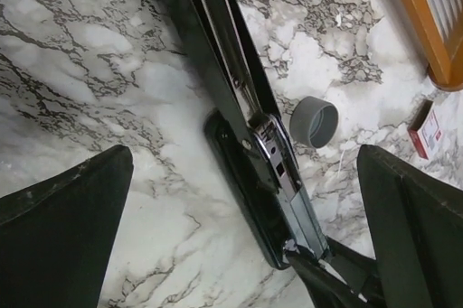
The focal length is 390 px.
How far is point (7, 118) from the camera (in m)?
0.142
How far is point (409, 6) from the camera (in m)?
0.281
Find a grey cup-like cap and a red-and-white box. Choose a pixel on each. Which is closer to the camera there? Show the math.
Grey cup-like cap: pixel (316, 113), depth ≈ 25.0 cm
Red-and-white box: pixel (425, 131), depth ≈ 40.8 cm
Comparison: 25.0 < 40.8
Answer: grey cup-like cap
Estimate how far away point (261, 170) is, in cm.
21.0
